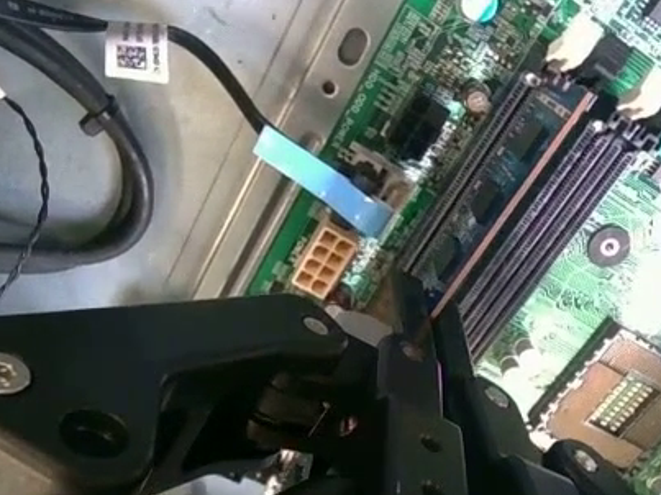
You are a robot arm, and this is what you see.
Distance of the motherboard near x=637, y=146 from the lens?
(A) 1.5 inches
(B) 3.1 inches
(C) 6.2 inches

(C) 6.2 inches

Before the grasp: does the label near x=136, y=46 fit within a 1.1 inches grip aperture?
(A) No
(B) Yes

(B) Yes

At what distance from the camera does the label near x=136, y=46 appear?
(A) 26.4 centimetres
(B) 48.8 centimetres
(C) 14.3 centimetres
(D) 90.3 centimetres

(C) 14.3 centimetres

